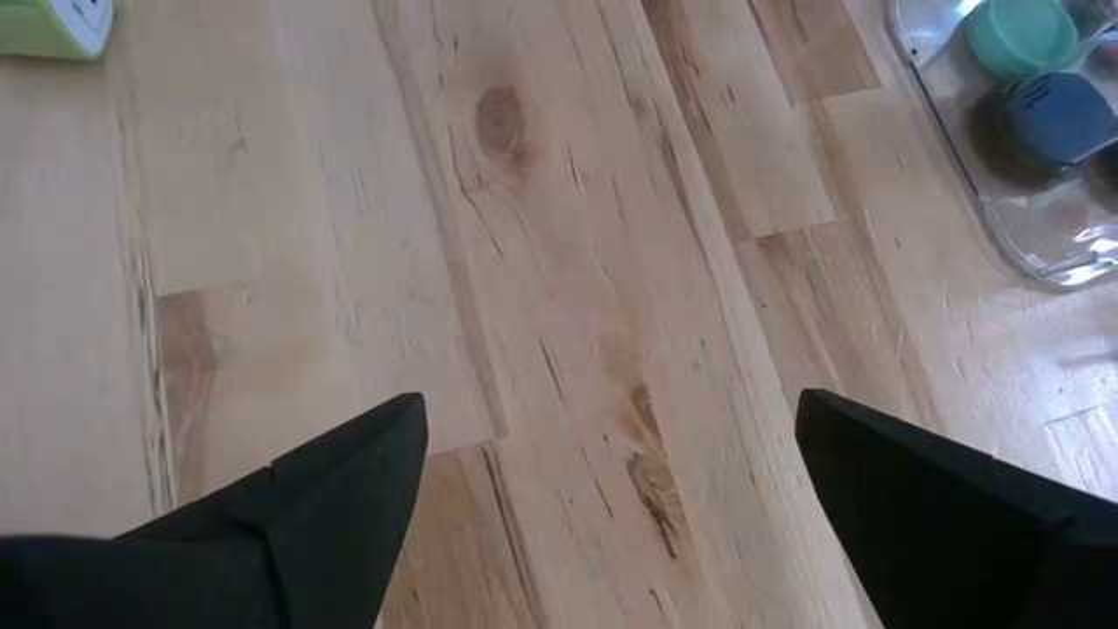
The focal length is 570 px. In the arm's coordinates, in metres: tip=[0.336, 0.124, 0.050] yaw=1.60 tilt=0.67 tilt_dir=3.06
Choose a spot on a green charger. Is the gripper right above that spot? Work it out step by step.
Green charger: pixel (56, 28)
Going straight down, the gripper lands at: (587, 438)
Gap right in the image ≈ -0.154 m
Gap up in the image ≈ 0.110 m
Image right, in the arm's axes = (cos(yaw), sin(yaw)) = (cos(1.60), sin(1.60)) = (-0.029, 1.000)
Image up, in the arm's axes = (-sin(yaw), cos(yaw)) = (-1.000, -0.029)
Move = gap right × image right + gap up × image up = -0.154 × (-0.029, 1.000) + 0.110 × (-1.000, -0.029) = (-0.106, -0.157) m
New position = tip + move = (0.336, 0.124) + (-0.106, -0.157) = (0.230, -0.033) m
Distance to move = √((-0.106)² + (-0.157)²) = 0.189 m
Lined up (within 0.02 m)? 0.189 ≥ 0.02, so no
